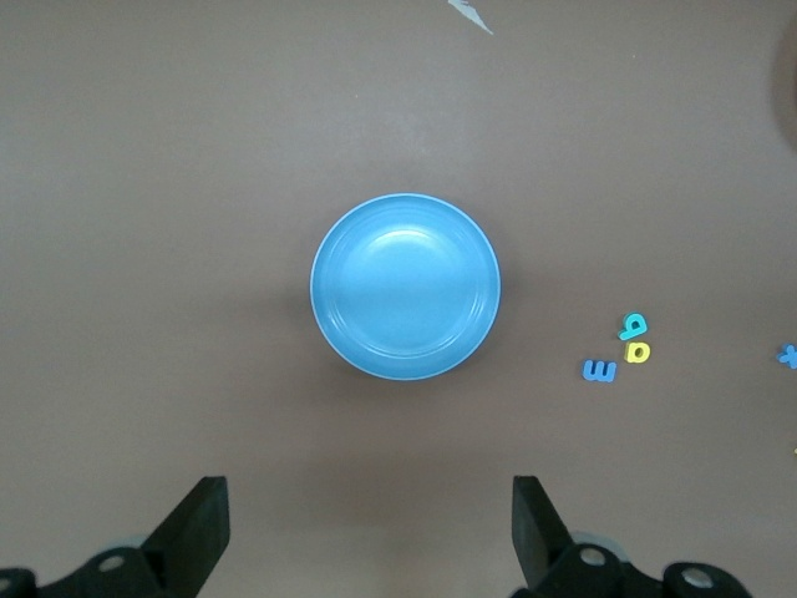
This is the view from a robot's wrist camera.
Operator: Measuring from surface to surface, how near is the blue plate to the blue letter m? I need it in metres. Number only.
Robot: 0.122
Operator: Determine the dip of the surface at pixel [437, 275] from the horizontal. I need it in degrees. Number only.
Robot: 1
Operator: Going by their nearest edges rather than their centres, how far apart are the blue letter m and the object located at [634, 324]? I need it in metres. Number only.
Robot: 0.027
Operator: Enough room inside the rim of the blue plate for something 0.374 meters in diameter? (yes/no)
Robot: no
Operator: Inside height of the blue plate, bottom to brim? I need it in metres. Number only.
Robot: 0.019
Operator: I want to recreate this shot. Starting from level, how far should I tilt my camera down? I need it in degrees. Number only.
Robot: 79
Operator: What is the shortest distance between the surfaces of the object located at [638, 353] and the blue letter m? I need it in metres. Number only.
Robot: 0.012
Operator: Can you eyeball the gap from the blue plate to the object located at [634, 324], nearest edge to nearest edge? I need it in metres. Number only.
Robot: 0.146
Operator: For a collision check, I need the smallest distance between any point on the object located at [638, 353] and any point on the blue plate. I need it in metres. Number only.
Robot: 0.160
